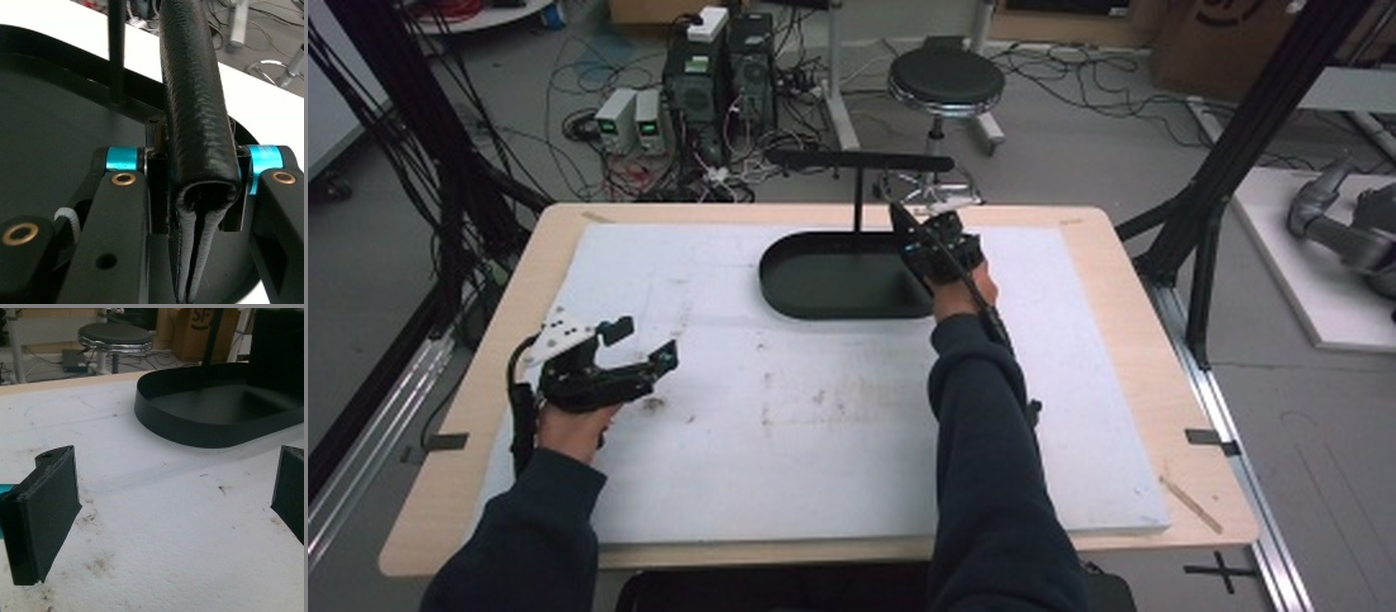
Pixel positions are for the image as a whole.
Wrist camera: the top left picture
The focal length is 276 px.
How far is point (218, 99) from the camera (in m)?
0.086
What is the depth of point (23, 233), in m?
0.060
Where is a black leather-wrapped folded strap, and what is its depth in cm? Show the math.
Location: (195, 95)
Endpoints: (169, 152), (236, 148)
Apparent size = √((236 − 169)² + (152 − 148)²) = 67 px
True size ≈ 1.9 cm
Depth = focal length × true size ÷ apparent size = 276 × 1.9 ÷ 67 = 7.8 cm
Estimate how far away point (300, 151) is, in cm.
24.5
